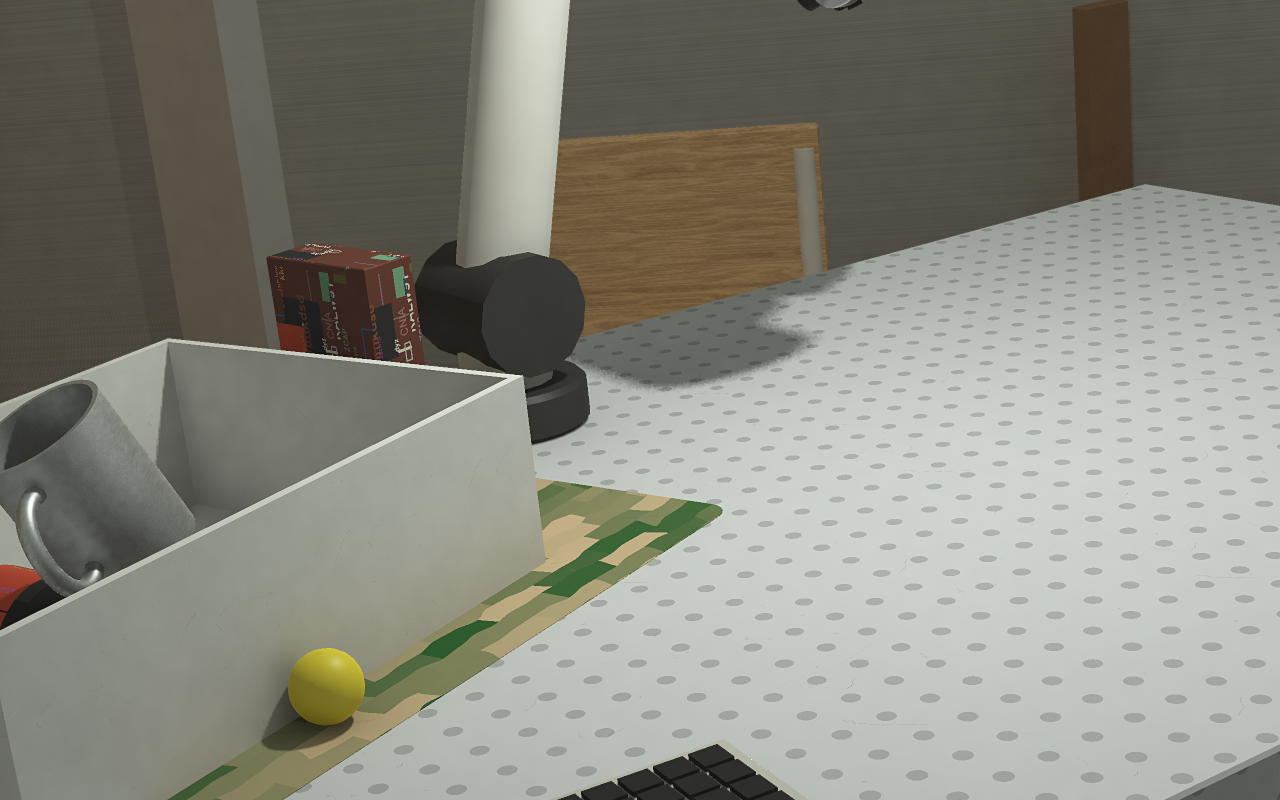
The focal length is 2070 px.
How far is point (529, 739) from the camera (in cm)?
104.1
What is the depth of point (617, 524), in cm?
131.3
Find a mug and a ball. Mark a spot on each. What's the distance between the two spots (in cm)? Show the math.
Mug: at (83, 489), depth ≈ 102.3 cm
Ball: at (326, 686), depth ≈ 105.7 cm
Offset across the image ≈ 15.4 cm
Depth offset = 105.7 - 102.3 = 3.4 cm
Distance = √(offset across the image² + depth offset²) = √(15.4² + 3.4²) = 15.8 cm
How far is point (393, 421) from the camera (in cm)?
129.0
